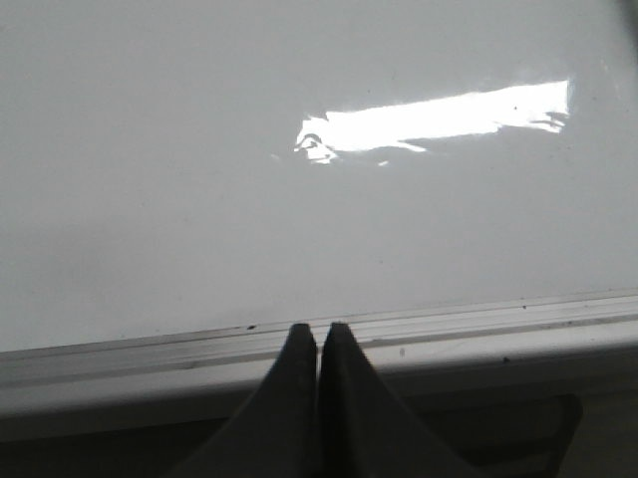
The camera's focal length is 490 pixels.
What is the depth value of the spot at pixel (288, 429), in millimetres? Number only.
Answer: 71
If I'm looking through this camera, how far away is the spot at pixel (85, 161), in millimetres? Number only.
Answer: 172
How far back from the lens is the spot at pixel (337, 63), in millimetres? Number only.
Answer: 190
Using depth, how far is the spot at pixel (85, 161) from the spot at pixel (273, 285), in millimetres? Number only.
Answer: 78
